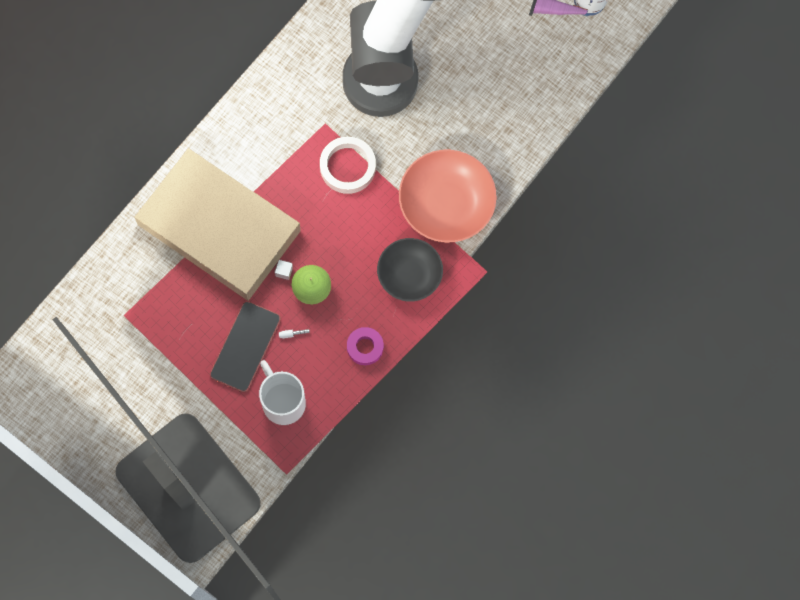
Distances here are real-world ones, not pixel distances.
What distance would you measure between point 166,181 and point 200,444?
0.474m

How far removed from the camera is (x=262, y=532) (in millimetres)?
3251

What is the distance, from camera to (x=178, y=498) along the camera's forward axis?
2487mm

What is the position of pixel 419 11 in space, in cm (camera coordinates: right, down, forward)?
(3.1, -46.5, 245.7)

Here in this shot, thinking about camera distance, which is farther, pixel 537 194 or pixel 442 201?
pixel 537 194

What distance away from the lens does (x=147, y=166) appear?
345.6 centimetres

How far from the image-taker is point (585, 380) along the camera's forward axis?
3.356 metres

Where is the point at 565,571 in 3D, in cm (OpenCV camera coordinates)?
(35.3, 57.9, 324.8)

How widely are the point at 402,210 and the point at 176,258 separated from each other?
41.4 centimetres

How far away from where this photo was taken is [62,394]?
2662 millimetres

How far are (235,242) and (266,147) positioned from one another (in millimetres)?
208

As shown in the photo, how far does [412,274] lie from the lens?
273.1 cm

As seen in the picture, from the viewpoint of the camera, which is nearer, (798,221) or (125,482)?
(125,482)

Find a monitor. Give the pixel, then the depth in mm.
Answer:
(198, 469), 2625 mm

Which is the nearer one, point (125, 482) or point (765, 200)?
point (125, 482)

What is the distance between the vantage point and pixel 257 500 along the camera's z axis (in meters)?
2.614

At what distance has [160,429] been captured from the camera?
2642 millimetres

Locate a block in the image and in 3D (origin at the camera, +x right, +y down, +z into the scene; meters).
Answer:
(284, 270), at (-0.205, -0.052, 2.705)

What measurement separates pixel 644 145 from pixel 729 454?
0.732 m
